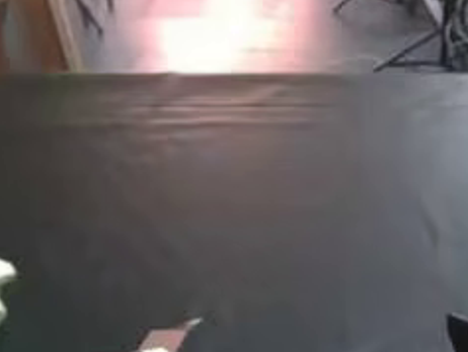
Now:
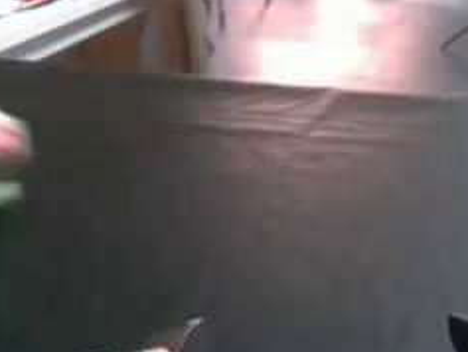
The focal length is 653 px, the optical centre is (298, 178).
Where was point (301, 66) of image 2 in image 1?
[194, 42]
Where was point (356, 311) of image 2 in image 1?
[162, 303]
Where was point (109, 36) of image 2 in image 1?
out of view
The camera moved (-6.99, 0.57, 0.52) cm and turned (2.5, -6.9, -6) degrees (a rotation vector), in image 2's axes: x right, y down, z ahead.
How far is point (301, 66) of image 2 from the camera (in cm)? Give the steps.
Same point in image 1: (194, 42)
Lens distortion: small
Corrected for the turn = (194, 42) rotated by (-2.5, 6.9, 6) degrees = (287, 67)
Disparity in x = 287 - 301 = -14 px
Pixels from centre = 287 - 298 = -11 px
Depth = (focal length · move right - pixels from centre · move ahead) / disparity = (653 · (-6.99) - (-11) · 0.52) / (-14) = (-4564.47 - (-5.72)) / (-14) = -4558.75 / (-14) = 325.6 cm
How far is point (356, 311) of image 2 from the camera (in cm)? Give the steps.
Same point in image 1: (162, 303)
Lens distortion: small
Corrected for the turn = (162, 303) rotated by (-2.5, 6.9, 6) degrees = (228, 319)
Disparity in x = 228 - 356 = -128 px
Pixels from centre = 228 - 298 = -70 px
Depth = (focal length · move right - pixels from centre · move ahead) / disparity = (653 · (-6.99) - (-70) · 0.52) / (-128) = (-4564.47 - (-36.4)) / (-128) = -4528.07 / (-128) = 35.4 cm
